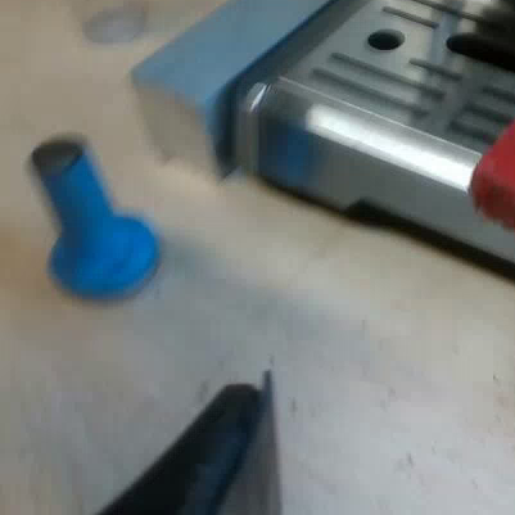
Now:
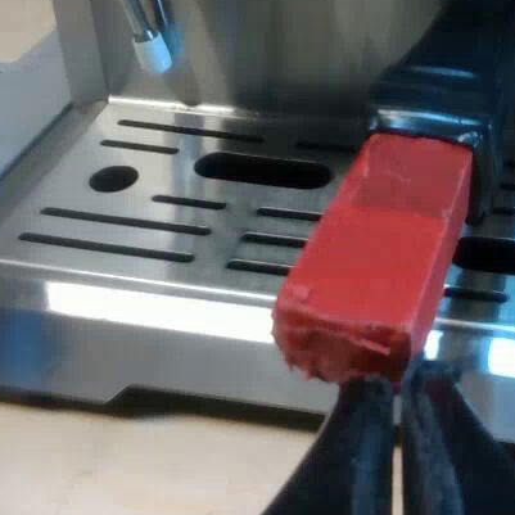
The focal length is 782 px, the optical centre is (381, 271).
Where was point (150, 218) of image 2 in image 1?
[405, 76]
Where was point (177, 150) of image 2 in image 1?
[438, 26]
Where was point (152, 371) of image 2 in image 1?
[380, 190]
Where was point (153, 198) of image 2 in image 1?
[411, 61]
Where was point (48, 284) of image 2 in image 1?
[325, 109]
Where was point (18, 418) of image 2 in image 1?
[284, 202]
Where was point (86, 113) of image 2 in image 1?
out of view
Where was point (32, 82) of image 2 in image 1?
out of view
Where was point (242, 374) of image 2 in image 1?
[442, 207]
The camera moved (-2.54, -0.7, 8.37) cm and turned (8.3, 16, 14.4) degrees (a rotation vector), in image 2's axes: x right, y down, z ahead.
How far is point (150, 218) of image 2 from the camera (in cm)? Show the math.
Match in image 1: (405, 76)
Lens distortion: small
Corrected for the turn = (405, 76) rotated by (-8.3, -16, -14.4) degrees = (150, 215)
Disparity in y = 215 − 218 = -3 px, too small to triangulate
Estimated depth ≈ 29.9 cm
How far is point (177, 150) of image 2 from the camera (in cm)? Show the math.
Match in image 1: (438, 26)
Lens distortion: small
Corrected for the turn = (438, 26) rotated by (-8.3, -16, -14.4) degrees = (172, 161)
Disparity in y = 161 − 150 = 11 px
Pixels from centre = 161 − 271 = -110 px
Depth = (focal length × move down − pixels from centre × move ahead) / disparity = (782 × (-0.7) − (-110) × 8.37) / 11 = (-547.4 − (-920.7)) / 11 = 373.3 / 11 = 33.9 cm
